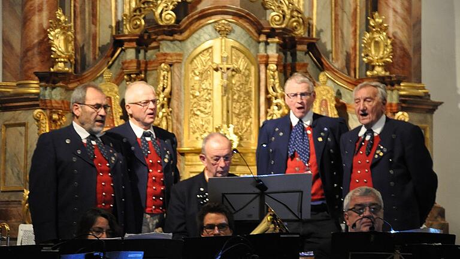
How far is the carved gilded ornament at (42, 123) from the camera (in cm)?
1034.4
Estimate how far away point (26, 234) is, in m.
9.094
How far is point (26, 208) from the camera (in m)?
10.164
